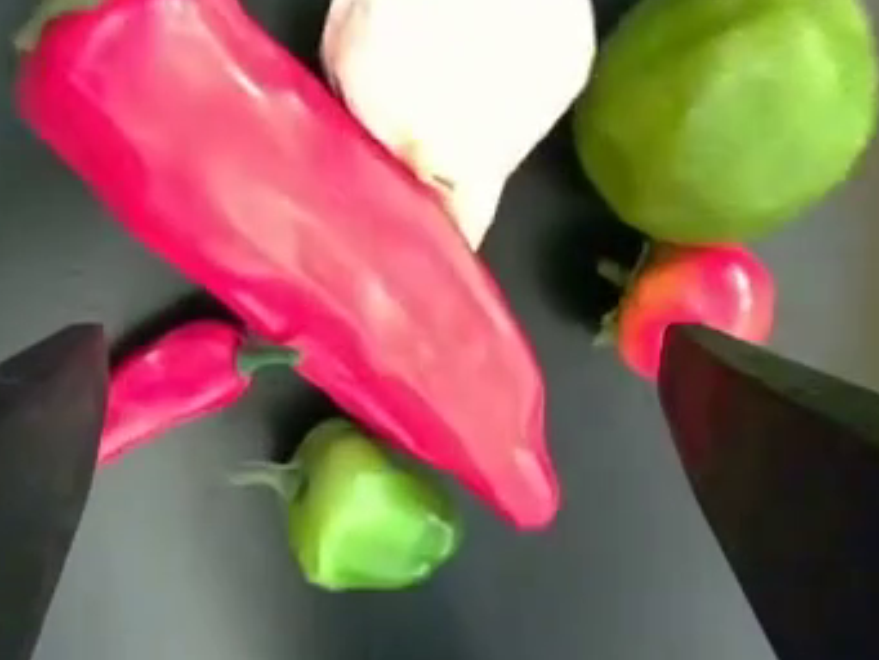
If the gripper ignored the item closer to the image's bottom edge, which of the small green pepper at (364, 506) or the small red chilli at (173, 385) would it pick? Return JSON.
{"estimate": "the small red chilli"}
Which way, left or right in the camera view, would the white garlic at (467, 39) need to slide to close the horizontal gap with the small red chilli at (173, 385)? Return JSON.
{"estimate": "left"}
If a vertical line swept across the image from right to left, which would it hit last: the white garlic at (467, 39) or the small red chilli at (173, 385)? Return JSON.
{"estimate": "the small red chilli"}
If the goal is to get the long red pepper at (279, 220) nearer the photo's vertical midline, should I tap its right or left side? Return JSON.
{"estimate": "left"}
